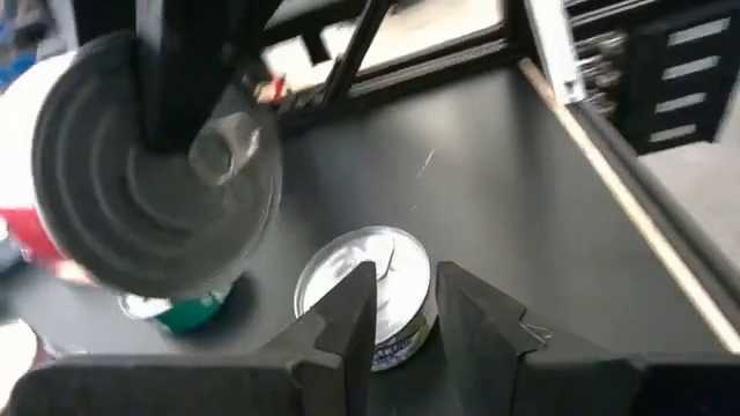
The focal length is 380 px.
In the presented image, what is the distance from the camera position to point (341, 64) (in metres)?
0.420

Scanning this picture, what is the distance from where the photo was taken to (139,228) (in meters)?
0.109

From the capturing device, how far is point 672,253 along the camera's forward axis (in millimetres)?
210

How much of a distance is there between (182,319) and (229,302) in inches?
1.38

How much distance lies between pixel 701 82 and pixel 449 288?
50.6 cm

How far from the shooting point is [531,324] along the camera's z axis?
0.068 m

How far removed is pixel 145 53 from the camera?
0.108 m

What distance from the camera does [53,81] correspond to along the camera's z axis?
93 mm

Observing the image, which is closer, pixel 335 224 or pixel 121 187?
pixel 121 187

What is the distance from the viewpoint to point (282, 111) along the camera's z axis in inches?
18.56

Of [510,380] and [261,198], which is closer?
[510,380]

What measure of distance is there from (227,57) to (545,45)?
0.320 meters

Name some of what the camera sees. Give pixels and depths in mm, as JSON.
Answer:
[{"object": "silver-topped can", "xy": [401, 294], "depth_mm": 204}]

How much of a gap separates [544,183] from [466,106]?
137 mm

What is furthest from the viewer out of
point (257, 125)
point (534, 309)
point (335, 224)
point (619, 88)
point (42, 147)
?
point (619, 88)

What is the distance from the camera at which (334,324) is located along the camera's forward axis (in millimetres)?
68

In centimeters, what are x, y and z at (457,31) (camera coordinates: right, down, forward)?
(11.0, -23.5, 48.6)

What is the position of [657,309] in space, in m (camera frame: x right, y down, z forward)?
(0.148, 0.051, 0.193)
